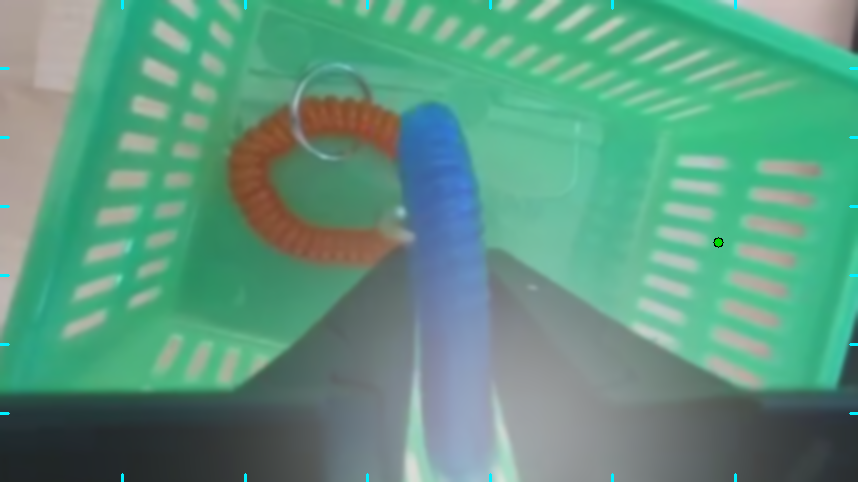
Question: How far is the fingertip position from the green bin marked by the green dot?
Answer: Around 0.081 m, I'd say.

